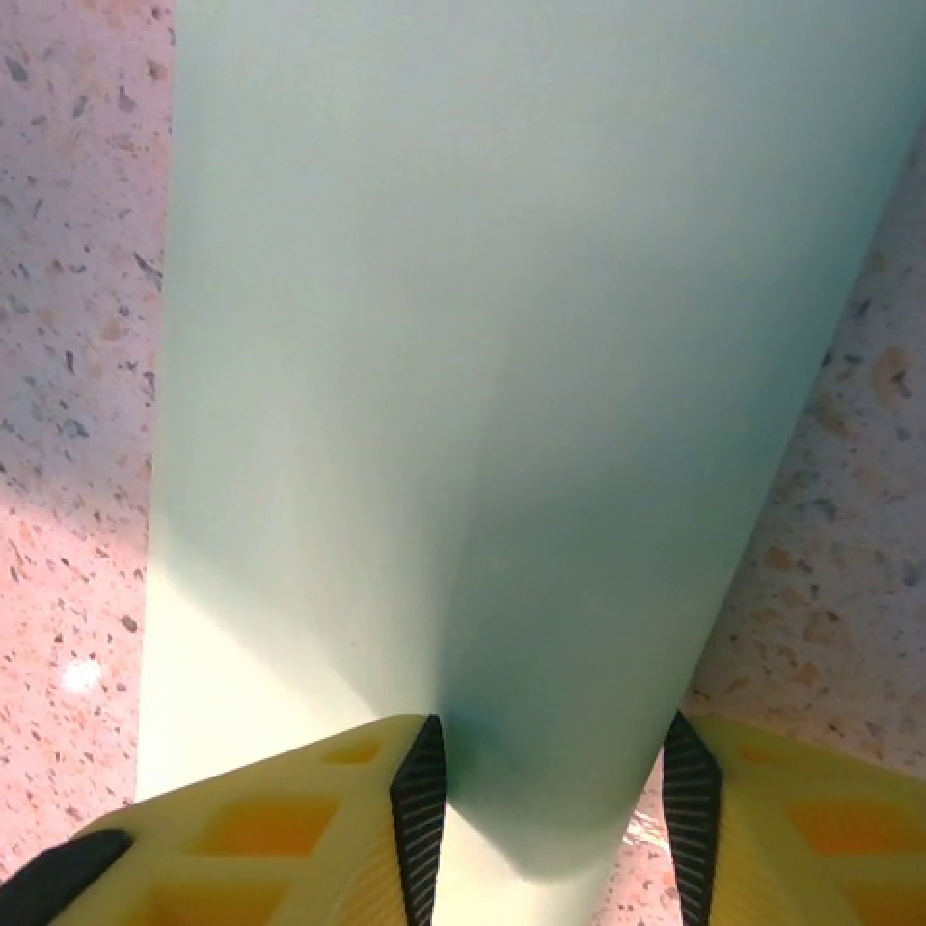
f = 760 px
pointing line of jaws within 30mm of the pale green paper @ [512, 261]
no
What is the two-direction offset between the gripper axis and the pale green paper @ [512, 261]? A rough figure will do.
5mm to the left and 55mm up.
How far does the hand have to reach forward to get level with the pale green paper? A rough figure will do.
Approximately 20mm.
